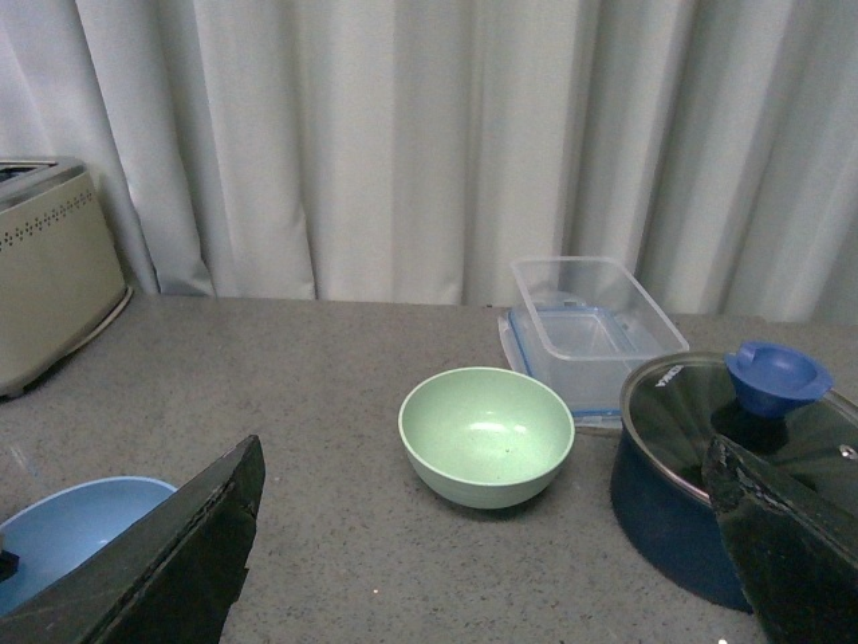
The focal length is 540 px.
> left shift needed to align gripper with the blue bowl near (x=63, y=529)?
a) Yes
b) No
a)
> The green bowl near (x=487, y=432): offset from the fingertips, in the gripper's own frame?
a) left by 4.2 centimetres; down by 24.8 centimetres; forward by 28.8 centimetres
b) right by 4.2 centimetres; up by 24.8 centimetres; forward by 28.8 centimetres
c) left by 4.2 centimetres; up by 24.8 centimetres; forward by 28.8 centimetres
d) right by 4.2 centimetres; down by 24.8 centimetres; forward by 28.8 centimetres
d)
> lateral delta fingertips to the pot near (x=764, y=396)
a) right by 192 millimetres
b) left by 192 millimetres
a)
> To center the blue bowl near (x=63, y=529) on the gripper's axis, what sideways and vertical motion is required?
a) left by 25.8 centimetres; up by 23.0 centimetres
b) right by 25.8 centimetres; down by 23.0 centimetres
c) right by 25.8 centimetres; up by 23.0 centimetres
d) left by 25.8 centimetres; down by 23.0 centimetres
d)
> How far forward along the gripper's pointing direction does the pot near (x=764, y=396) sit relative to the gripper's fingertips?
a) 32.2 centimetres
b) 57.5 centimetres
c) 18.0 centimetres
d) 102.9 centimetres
c)
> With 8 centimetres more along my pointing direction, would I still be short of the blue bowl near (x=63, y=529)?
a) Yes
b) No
a)
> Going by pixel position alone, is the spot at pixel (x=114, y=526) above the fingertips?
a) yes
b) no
b)
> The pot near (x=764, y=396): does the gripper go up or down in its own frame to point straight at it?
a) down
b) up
a)
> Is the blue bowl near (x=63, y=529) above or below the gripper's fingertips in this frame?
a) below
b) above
a)
